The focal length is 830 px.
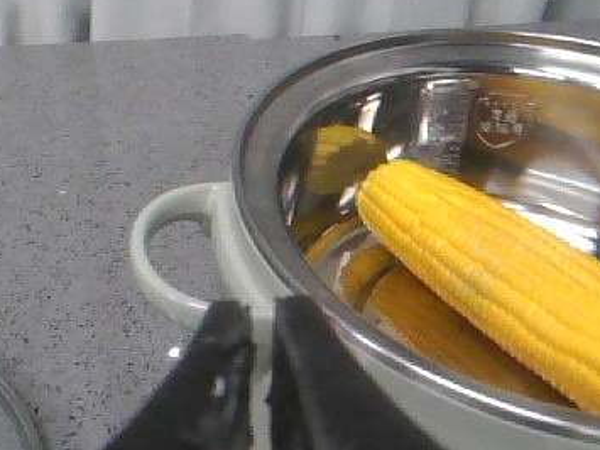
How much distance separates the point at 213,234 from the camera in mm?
296

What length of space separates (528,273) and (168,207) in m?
0.15

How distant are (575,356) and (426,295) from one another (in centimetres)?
7.5

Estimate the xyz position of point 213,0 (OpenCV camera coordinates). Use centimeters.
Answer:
(-6.9, -17.9, 65.4)

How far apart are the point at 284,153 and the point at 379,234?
3.34 inches

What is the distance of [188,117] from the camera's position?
57.4 cm

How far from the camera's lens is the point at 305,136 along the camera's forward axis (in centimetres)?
34.3

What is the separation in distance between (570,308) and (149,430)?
0.27m

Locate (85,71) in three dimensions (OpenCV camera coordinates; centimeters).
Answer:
(-16.1, -11.5, 61.4)

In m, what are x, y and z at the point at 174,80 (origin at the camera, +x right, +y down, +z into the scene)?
(-0.093, -0.108, 0.612)

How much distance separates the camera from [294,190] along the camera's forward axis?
0.34 m

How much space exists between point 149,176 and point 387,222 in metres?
0.19

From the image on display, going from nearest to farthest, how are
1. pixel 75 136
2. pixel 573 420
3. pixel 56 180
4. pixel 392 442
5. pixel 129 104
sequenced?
1. pixel 392 442
2. pixel 573 420
3. pixel 56 180
4. pixel 75 136
5. pixel 129 104

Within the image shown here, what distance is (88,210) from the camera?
48.5 cm

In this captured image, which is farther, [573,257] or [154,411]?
[573,257]

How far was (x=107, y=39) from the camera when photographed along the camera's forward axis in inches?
25.76

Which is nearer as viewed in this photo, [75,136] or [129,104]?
[75,136]

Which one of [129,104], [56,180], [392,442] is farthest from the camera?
[129,104]

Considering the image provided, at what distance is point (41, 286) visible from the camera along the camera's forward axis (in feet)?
1.43

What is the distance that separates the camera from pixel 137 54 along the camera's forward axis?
641mm

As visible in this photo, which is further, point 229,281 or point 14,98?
point 14,98

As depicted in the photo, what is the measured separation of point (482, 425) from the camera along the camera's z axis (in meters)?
0.22

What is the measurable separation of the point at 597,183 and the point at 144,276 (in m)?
0.23
